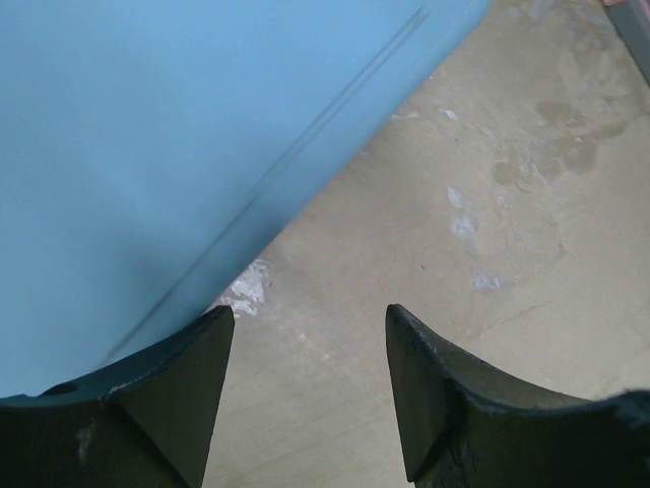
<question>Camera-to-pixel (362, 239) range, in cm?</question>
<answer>about 21.3cm</answer>
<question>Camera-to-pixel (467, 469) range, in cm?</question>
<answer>about 6.8cm</answer>
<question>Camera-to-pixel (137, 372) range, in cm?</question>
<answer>about 8.3cm</answer>
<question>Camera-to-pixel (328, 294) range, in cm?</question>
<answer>about 22.1cm</answer>
